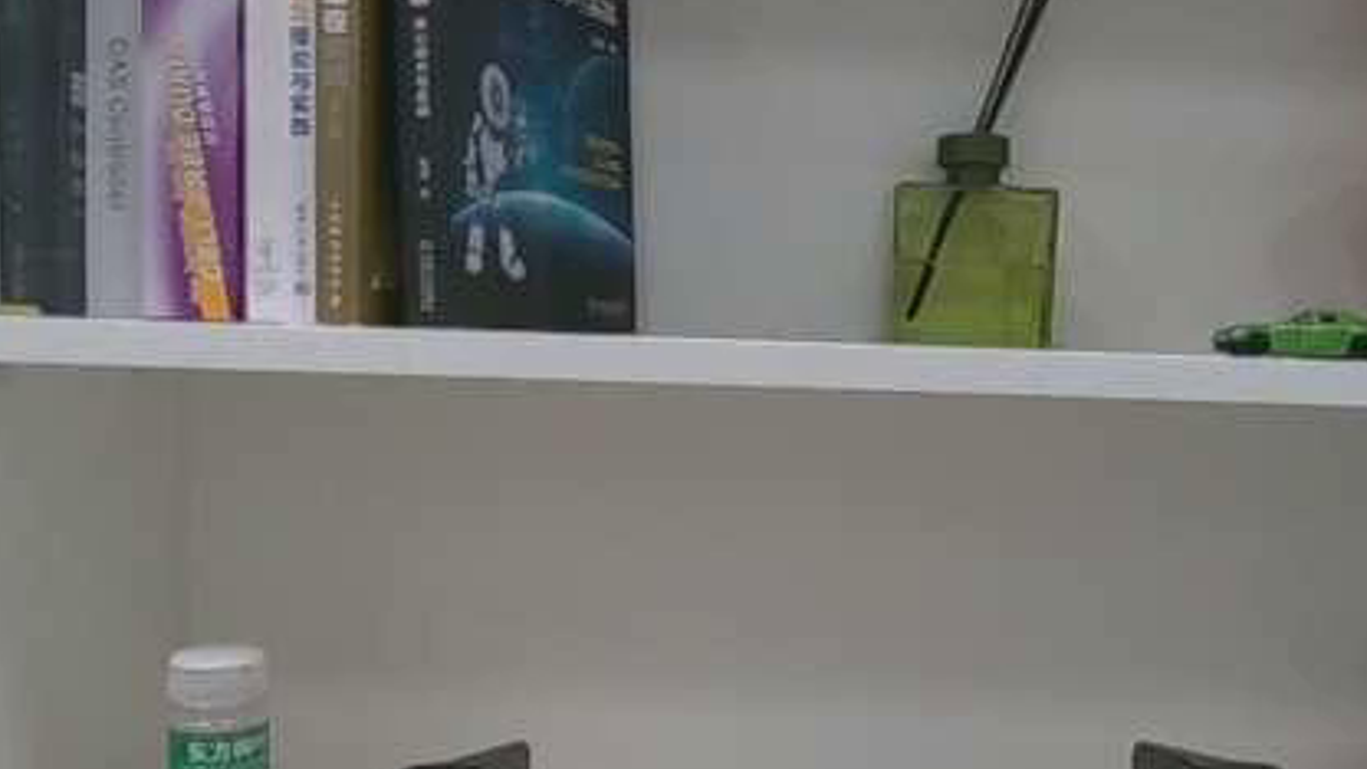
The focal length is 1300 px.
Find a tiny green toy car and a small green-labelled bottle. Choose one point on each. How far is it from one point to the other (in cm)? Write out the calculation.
Tiny green toy car: pixel (1312, 336), depth ≈ 61.6 cm
Small green-labelled bottle: pixel (971, 231), depth ≈ 70.5 cm
Difference across the image ≈ 16.4 cm
Depth difference = 70.5 − 61.6 = 8.9 cm
Straight-line distance = √(difference across the image² + depth difference²) = √(16.4² + 8.9²) = 18.7 cm
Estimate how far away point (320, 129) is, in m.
0.54
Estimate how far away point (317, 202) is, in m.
0.54
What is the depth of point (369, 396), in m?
0.74
